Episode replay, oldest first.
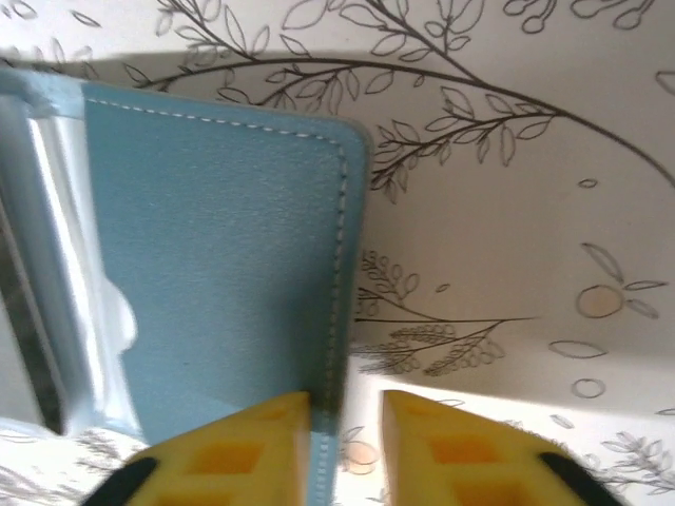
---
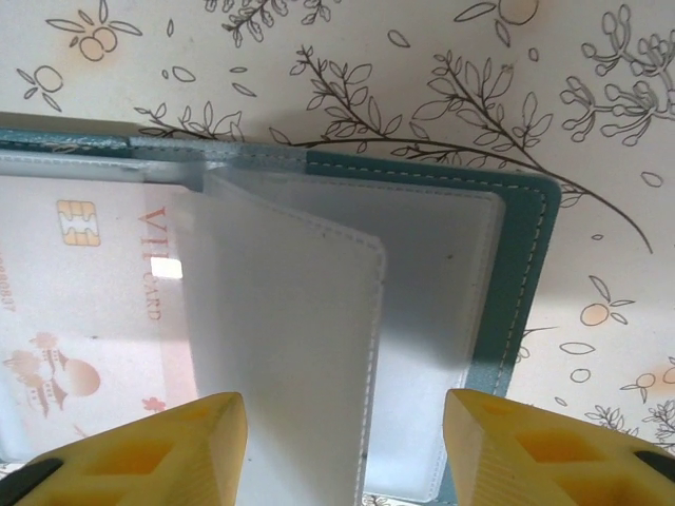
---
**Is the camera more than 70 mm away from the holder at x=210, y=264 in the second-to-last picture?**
yep

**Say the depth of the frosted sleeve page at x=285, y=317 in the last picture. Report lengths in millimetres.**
94 mm

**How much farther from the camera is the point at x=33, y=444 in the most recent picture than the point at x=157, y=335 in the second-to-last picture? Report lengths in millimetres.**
21 mm

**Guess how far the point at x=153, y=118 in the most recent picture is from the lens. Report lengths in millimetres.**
98 mm

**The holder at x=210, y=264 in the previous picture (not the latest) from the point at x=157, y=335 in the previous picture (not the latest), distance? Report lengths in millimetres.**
28 mm

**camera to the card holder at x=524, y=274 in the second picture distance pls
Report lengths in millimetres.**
109 mm

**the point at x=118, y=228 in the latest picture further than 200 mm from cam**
nope

